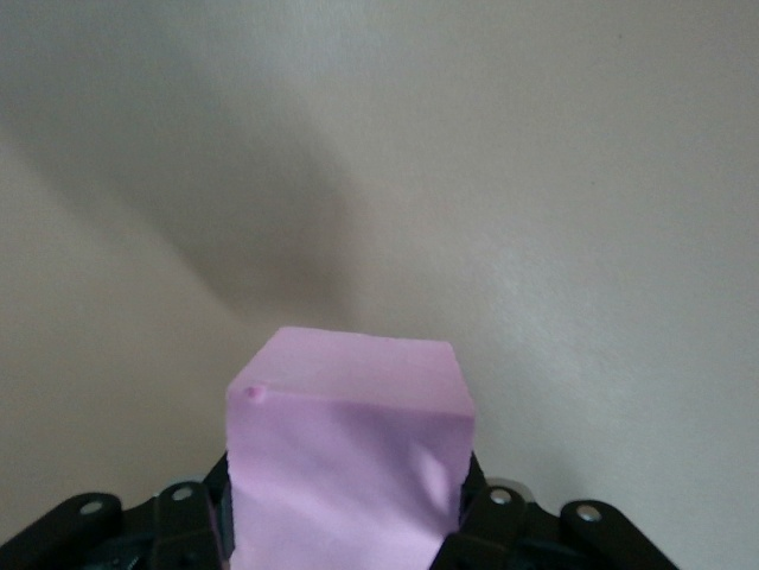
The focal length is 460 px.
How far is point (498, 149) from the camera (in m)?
0.24
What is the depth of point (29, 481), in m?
0.29
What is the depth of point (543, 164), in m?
0.24
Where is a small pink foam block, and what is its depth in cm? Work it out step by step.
Pixel: (351, 426)
Edges: (228, 448), (471, 448)
Size in pixels = 471 − 228 = 243 px
True size ≈ 6.1 cm
Distance from the camera = focal length × true size ÷ size in pixels = 460 × 6.1 ÷ 243 = 11.5 cm
